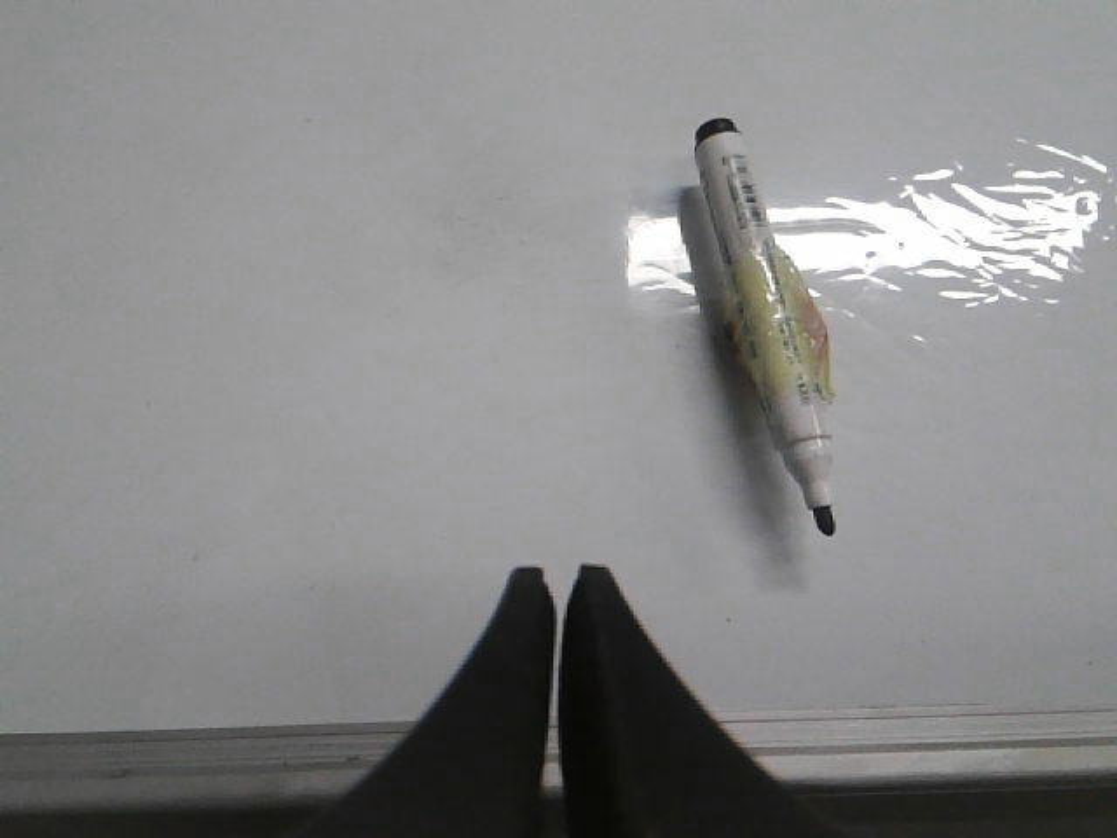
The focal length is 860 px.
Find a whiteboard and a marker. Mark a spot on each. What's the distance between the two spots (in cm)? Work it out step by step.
Whiteboard: pixel (358, 350), depth ≈ 26.7 cm
Marker: pixel (770, 313), depth ≈ 24.6 cm
Difference across the image ≈ 12.3 cm
Depth difference = 26.7 - 24.6 = 2.1 cm
Distance = √(difference across the image² + depth difference²) = √(12.3² + 2.1²) = 12.5 cm
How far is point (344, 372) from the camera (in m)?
0.264
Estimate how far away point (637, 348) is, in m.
0.269
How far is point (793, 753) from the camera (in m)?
0.226
